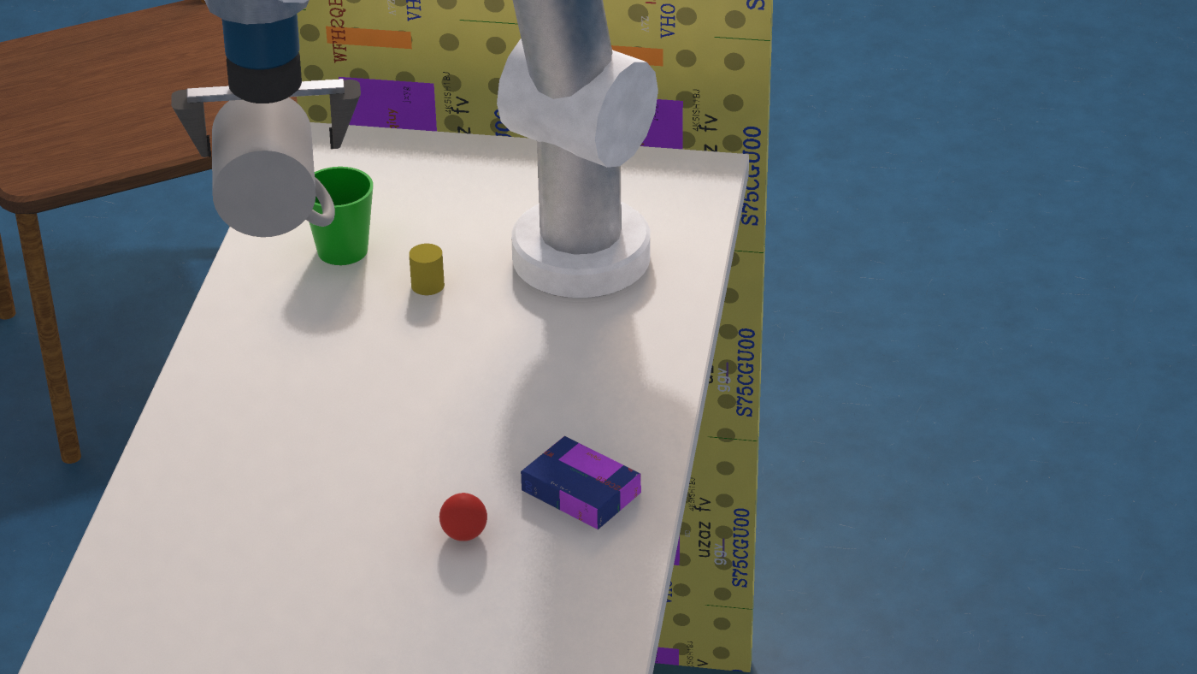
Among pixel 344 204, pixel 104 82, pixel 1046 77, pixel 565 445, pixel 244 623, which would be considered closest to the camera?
pixel 244 623

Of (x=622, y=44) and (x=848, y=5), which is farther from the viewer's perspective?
(x=848, y=5)

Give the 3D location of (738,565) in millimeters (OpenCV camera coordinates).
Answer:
(174, 285, 3116)

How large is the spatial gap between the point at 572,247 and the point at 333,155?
1.140 ft

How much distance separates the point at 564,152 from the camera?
235.5 centimetres

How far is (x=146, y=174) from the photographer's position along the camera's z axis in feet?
10.997

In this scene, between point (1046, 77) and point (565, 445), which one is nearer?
point (565, 445)

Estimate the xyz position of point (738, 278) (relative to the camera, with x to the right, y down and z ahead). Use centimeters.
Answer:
(15.9, -6.7, 284.9)

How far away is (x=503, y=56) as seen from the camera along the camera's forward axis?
2717mm

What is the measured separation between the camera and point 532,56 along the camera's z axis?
7.507ft

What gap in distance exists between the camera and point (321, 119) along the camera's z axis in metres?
2.804

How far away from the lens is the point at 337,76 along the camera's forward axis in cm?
276.6

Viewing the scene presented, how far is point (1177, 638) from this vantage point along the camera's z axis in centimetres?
326.4

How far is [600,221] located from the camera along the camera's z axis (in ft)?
7.897

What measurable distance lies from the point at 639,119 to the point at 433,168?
1.083 ft

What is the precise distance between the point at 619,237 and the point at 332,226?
281mm

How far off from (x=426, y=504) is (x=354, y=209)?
37.2 cm
